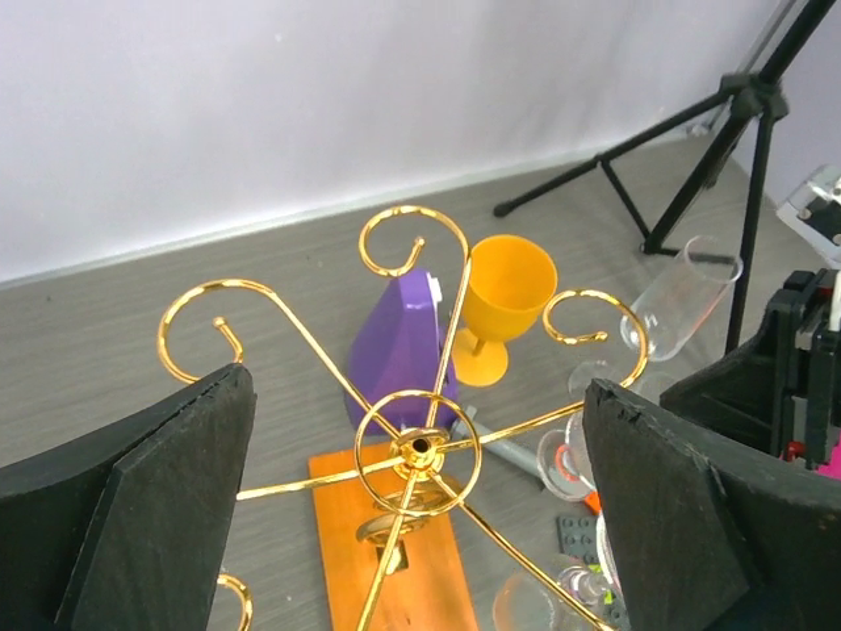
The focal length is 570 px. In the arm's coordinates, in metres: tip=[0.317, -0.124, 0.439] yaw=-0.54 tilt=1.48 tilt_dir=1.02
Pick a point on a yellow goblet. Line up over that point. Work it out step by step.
Yellow goblet: pixel (511, 285)
Where the gripper would land: (373, 611)
Gap right in the picture ≈ 0.115 m
Gap up in the picture ≈ 0.269 m
Picture right, in the arm's axes = (cos(yaw), sin(yaw)) = (cos(-0.54), sin(-0.54)) = (0.858, -0.514)
Picture up, in the arm's axes = (-sin(yaw), cos(yaw)) = (0.514, 0.858)
Move = gap right × picture right + gap up × picture up = 0.115 × (0.858, -0.514) + 0.269 × (0.514, 0.858) = (0.237, 0.172) m
Goal = tip + move = (0.317, -0.124) + (0.237, 0.172) = (0.554, 0.048) m
Distance to move = √(0.237² + 0.172²) = 0.293 m
Already lined up (within 0.02 m)? 0.293 ≥ 0.02, so no
